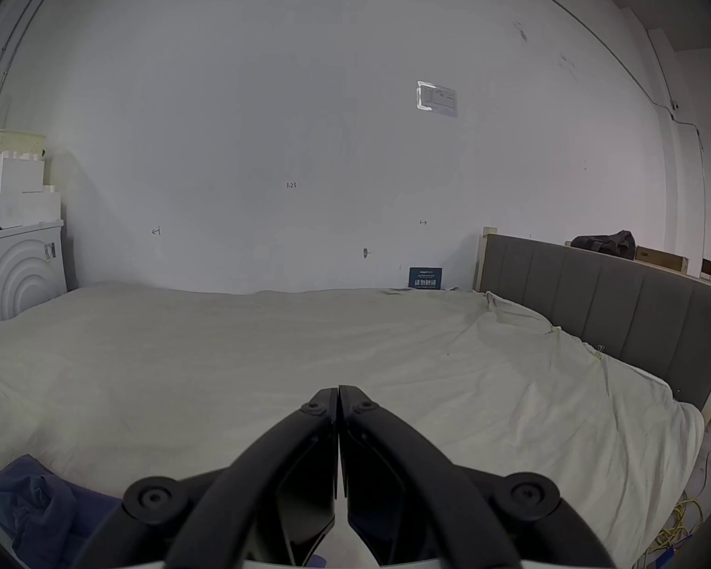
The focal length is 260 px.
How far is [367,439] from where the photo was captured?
0.238 ft

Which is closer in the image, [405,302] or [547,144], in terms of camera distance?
[405,302]

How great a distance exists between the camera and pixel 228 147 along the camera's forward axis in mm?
942

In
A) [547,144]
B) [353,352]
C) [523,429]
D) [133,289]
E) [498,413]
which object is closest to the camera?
[523,429]

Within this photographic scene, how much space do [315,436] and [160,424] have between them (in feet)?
1.414

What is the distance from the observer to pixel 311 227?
1.105 m

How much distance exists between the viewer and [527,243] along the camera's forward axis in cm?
90.3

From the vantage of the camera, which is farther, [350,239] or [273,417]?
[350,239]

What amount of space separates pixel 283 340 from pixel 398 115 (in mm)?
1077

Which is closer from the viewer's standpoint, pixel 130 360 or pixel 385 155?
pixel 130 360

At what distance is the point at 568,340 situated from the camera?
624 mm

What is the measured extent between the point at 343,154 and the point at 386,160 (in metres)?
0.196

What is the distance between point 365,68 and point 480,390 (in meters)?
1.325

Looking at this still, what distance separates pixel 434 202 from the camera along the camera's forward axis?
118.2 centimetres

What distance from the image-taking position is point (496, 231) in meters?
1.175

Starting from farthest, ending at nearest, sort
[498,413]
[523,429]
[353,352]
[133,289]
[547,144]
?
[547,144], [133,289], [353,352], [498,413], [523,429]

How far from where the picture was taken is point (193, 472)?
25.3 cm

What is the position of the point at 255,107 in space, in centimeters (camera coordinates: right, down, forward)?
(-42.6, -77.0, 91.4)

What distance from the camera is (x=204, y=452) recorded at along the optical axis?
11.52 inches

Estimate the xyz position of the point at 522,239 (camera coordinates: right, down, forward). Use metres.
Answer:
(0.692, -0.178, 0.935)

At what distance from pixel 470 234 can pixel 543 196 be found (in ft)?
2.072

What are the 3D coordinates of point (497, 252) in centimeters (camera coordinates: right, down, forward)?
(65.5, -14.0, 109.3)

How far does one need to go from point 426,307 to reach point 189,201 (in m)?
1.092
